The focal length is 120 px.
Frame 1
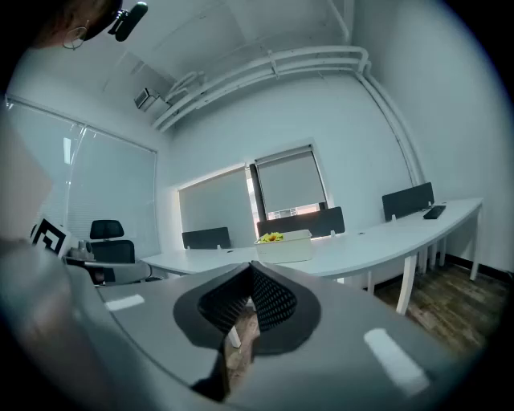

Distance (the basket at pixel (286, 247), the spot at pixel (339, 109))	160.8cm
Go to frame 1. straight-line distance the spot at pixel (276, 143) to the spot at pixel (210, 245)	140.5cm
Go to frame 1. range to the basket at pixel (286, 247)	66.6cm
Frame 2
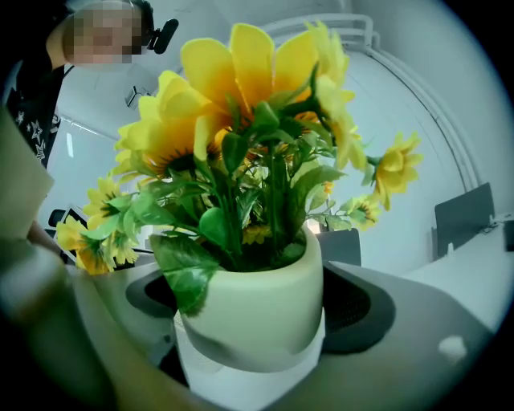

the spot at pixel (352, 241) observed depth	37.1cm
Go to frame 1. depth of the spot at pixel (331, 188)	103.7cm
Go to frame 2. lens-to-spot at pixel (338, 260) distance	38.1cm
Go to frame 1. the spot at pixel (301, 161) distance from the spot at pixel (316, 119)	50.3cm
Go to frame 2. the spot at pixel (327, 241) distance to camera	41.2cm
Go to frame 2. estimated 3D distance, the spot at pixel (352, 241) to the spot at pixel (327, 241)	9.7cm
